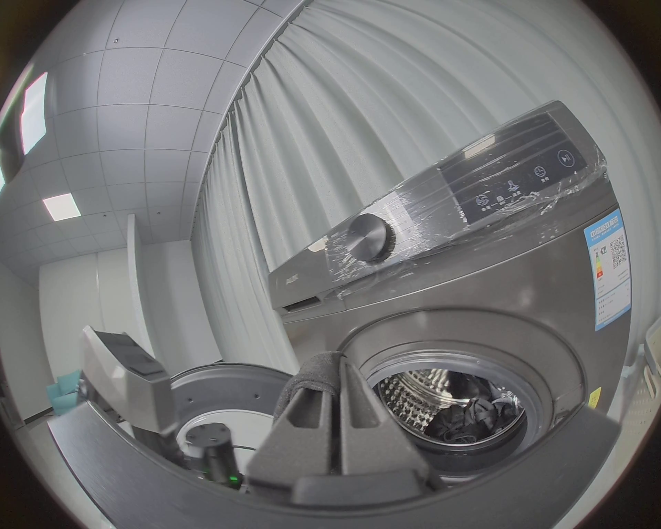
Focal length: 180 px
What is the depth value of the point at (x=197, y=390) (centimetres)? Number only.
Answer: 23.0
the point at (x=216, y=157) vs the point at (x=396, y=288), which is further away
Answer: point at (x=216, y=157)
Is it the case that the point at (x=174, y=349) lies farther from the camera than the point at (x=258, y=159)? Answer yes or no.
Answer: Yes.
What's the range from the camera to the point at (x=245, y=244) (centimetres)? Number only.
Answer: 136.0
Say how far the point at (x=258, y=159) is from the point at (x=396, y=288). (Unit: centimetres) Number only.
Answer: 129.4
